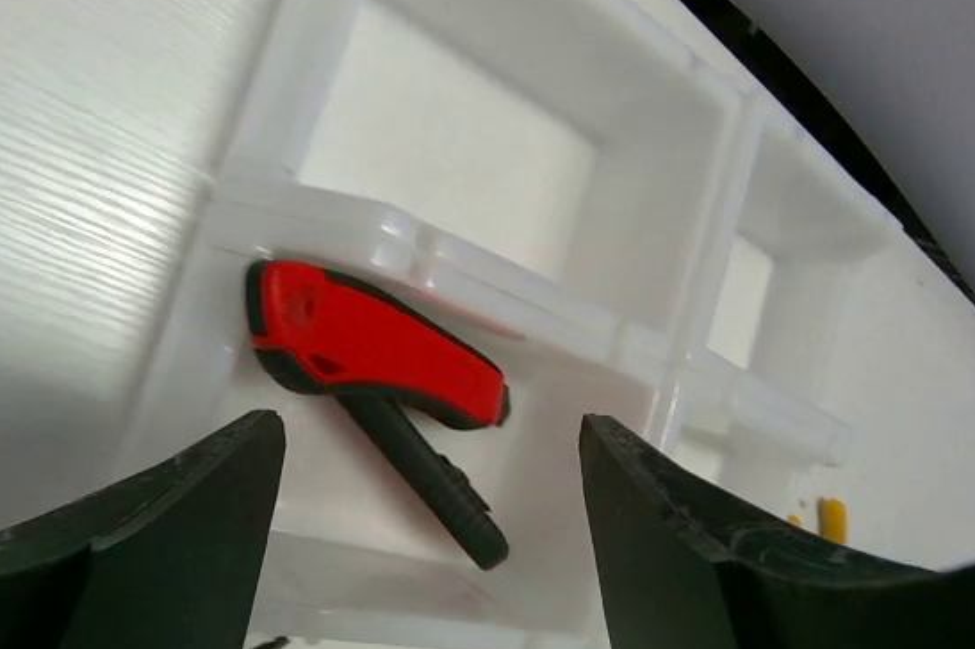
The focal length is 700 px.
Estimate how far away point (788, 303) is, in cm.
41.9
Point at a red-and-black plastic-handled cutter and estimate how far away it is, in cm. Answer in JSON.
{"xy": [334, 336], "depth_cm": 22.0}
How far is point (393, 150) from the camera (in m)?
0.295
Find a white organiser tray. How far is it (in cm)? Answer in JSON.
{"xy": [473, 131], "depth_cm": 31.4}
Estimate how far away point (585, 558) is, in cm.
27.7
